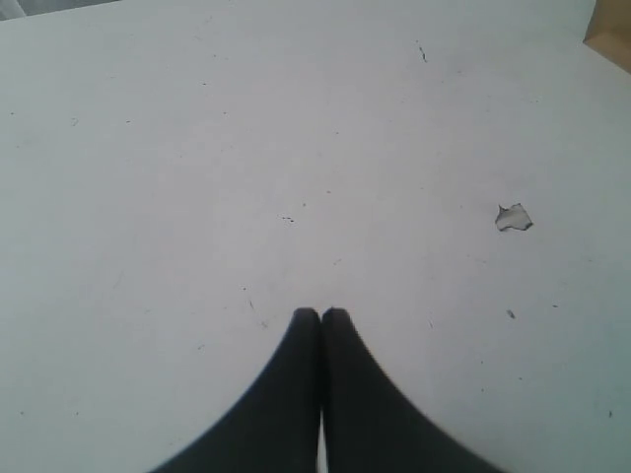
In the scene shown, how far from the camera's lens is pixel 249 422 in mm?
71

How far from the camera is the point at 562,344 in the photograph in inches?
9.35

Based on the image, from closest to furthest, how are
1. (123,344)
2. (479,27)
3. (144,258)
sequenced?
(123,344)
(144,258)
(479,27)

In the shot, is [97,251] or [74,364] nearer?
[74,364]

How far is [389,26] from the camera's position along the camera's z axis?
0.49m

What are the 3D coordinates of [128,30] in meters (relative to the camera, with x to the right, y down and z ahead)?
(-0.216, -0.215, 0.570)

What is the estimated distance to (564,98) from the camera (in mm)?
374

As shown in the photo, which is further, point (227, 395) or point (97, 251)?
point (97, 251)

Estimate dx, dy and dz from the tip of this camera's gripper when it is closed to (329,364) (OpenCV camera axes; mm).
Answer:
(1, -4, -30)

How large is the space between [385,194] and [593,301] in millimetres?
134

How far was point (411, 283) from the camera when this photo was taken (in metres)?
0.27

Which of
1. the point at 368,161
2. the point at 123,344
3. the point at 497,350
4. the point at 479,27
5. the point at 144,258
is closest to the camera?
the point at 497,350

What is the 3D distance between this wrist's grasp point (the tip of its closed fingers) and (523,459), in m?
0.14

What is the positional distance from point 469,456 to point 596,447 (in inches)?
7.25

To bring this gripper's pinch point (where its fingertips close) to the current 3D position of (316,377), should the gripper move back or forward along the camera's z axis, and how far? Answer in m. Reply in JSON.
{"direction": "back", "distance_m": 0.032}

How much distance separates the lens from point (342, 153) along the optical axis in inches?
14.28

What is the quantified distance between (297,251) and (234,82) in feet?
0.73

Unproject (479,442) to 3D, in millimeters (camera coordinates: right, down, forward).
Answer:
(72, 99, 212)

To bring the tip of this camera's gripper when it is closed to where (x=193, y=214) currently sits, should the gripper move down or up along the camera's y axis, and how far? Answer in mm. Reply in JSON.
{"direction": "up", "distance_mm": 32}

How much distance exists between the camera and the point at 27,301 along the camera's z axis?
0.988 feet

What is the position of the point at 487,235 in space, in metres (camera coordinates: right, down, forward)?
(0.103, 0.012, 0.291)

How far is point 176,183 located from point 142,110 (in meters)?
0.12

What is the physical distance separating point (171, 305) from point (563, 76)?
13.60 inches

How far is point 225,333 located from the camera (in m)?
0.27

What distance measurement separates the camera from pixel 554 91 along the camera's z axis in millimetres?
382

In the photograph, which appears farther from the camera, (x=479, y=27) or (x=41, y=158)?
(x=479, y=27)

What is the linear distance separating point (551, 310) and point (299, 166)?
19.1cm
